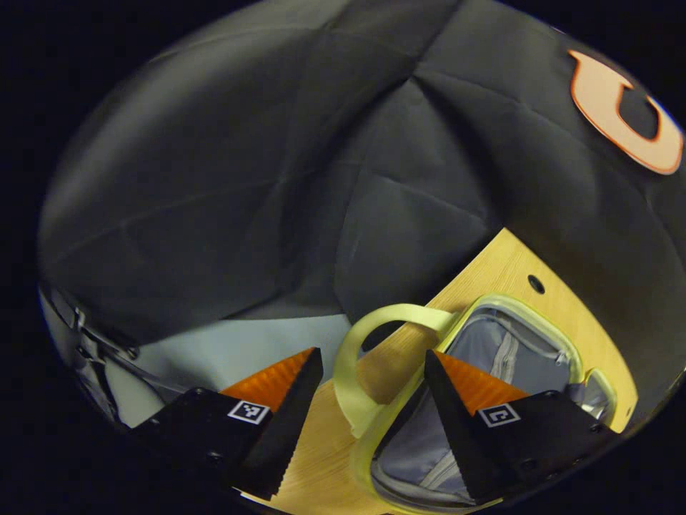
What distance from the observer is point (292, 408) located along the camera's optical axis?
0.08m

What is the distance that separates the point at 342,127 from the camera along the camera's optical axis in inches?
18.29

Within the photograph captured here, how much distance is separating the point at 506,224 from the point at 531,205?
0.328 ft

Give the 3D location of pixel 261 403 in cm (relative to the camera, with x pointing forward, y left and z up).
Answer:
(7.7, 3.9, -7.1)

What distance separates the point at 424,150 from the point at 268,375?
61.9 cm

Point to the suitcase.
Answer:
[527,343]

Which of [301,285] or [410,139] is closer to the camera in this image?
[410,139]

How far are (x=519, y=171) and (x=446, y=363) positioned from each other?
1.738ft

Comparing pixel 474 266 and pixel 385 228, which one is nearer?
pixel 474 266

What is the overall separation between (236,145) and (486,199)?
61.4cm

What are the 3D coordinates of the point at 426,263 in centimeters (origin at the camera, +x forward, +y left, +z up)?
(68.2, -26.0, -2.1)

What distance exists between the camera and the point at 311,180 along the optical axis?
0.55m

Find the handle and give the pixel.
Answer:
[351, 348]

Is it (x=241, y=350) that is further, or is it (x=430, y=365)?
(x=241, y=350)

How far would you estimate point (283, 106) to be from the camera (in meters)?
0.35

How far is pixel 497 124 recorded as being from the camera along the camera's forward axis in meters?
0.35

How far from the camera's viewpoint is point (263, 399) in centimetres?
8.0

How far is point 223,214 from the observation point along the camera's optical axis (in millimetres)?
504

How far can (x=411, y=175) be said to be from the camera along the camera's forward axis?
567mm
